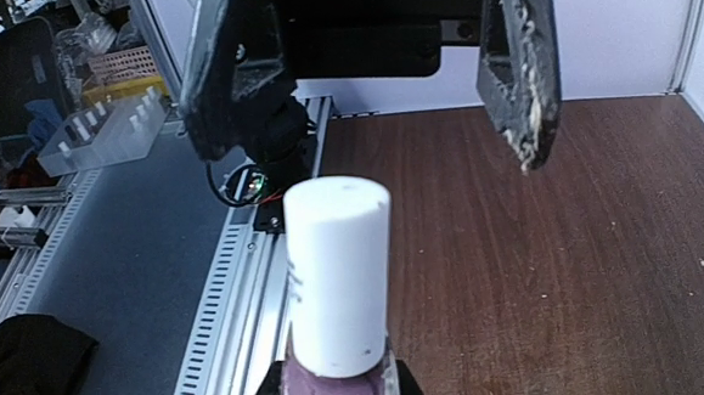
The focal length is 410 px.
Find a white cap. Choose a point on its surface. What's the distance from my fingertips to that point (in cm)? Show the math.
Where the fingertips would meet: at (337, 382), depth: about 9.2 cm
White cap: at (337, 215), depth: about 5.3 cm
Ahead = object depth - fingertip depth = 5.3 - 9.2 = -3.9 cm
Right of the fingertips: about -0.1 cm
Down from the fingertips: about -4.8 cm
Total distance = sqrt(ahead^2 + right^2 + down^2) = sqrt((-3.9)^2 + (-0.1)^2 + (-4.8)^2) = 6.2 cm
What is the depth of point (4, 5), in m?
1.016
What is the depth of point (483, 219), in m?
0.507
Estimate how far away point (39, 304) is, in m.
0.521
